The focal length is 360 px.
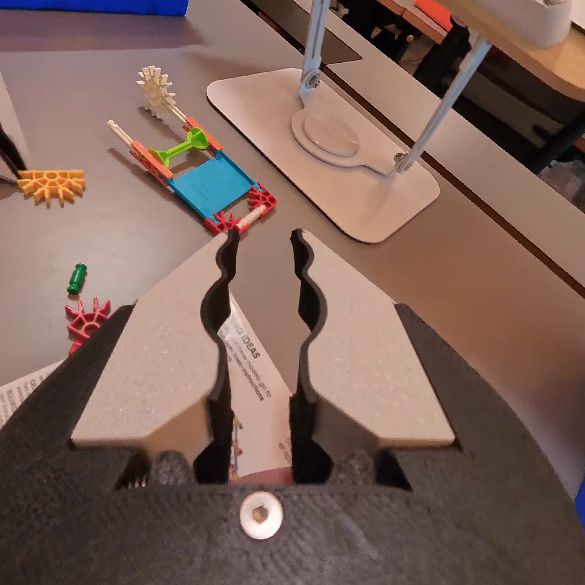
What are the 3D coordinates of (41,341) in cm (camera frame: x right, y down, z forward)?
(-12.7, 2.4, 17.2)

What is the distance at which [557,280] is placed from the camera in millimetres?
383

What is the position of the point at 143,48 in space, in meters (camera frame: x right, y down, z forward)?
(-0.149, -0.242, 0.327)

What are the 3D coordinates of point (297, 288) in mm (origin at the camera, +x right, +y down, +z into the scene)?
(1, -4, 252)

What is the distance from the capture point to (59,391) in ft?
0.224

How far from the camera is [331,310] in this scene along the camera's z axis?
9.3cm

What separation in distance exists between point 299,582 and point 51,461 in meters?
0.043

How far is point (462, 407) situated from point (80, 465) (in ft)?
0.225

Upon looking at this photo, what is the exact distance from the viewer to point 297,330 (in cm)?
23.5

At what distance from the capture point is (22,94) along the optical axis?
24.3 centimetres

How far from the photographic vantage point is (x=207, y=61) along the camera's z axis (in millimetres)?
358

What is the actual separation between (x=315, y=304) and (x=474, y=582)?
65mm

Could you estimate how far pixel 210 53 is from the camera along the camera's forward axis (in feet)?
1.206

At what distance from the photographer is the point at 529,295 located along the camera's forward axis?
1.158ft

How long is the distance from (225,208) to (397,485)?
0.757 feet

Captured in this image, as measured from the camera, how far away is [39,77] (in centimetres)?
25.7
